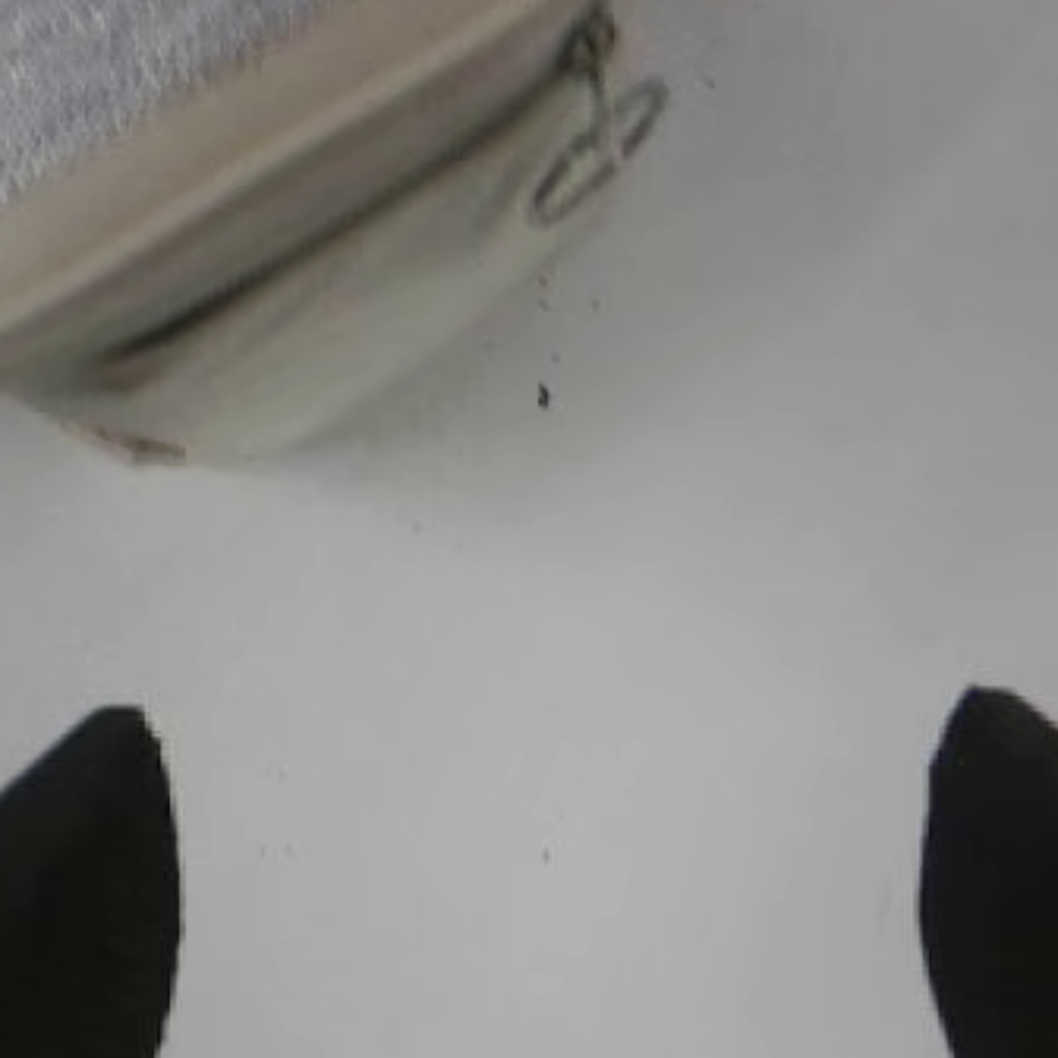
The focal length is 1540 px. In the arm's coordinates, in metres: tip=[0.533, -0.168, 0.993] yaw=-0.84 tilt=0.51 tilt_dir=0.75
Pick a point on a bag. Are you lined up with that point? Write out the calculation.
Bag: pixel (146, 121)
Going straight down, the gripper lands at: (548, 705)
Error right in the image ≈ -0.052 m
Error up in the image ≈ 0.081 m
Image right, in the arm's axes = (cos(yaw), sin(yaw)) = (cos(-0.84), sin(-0.84)) = (0.667, -0.745)
Image up, in the arm's axes = (-sin(yaw), cos(yaw)) = (0.745, 0.667)
Move = error right × image right + error up × image up = -0.052 × (0.667, -0.745) + 0.081 × (0.745, 0.667) = (0.026, 0.093) m
Goal = tip + move = (0.533, -0.168) + (0.026, 0.093) = (0.559, -0.075) m
Length of the move = √(0.026² + 0.093²) = 0.097 m
Lined up (within 0.02 m)? 0.097 ≥ 0.02, so no
